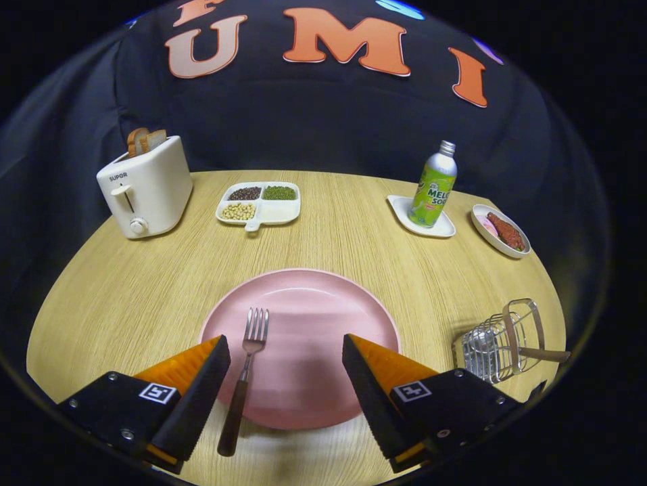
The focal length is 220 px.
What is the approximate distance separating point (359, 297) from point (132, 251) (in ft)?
1.24

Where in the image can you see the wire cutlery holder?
[501,341]

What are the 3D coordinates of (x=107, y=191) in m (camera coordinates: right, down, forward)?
(-0.331, -0.102, 0.214)

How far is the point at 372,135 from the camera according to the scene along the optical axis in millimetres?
568

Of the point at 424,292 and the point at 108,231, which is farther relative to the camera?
the point at 108,231

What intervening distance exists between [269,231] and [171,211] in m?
0.18

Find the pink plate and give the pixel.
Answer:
(322,304)

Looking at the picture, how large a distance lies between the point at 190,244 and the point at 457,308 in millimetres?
427

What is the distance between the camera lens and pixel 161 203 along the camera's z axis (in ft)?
0.94

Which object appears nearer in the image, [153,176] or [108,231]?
[153,176]

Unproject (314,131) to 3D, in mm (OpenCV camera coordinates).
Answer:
(-14, -368, 566)

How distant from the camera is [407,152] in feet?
1.96

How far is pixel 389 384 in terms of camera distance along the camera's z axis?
8.0 cm

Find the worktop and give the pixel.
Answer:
(132,290)

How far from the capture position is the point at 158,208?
0.28 meters

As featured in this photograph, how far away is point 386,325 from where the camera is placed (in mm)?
215

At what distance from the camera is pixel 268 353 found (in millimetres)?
192

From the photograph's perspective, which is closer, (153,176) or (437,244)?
(153,176)

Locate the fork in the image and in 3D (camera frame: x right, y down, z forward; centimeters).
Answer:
[244,378], at (-6.4, 13.8, 15.2)

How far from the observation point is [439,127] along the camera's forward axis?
520 millimetres

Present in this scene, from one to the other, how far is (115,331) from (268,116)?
672 mm
